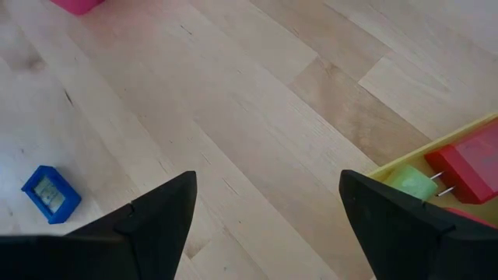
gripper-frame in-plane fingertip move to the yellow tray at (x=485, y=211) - Right: 18 cm and down: 7 cm.
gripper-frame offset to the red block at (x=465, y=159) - Right: 15 cm, down: 2 cm and forward: 7 cm.
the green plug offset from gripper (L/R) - Right: 11 cm.
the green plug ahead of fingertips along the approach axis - 7 cm.
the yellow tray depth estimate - 20 cm.
